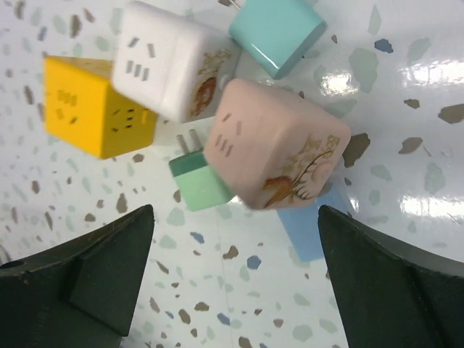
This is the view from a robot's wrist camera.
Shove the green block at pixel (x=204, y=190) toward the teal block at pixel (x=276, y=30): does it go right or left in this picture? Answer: right
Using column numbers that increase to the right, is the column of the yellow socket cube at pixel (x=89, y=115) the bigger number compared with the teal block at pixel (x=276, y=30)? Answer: no
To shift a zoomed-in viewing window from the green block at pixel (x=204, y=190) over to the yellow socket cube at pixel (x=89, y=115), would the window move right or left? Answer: left
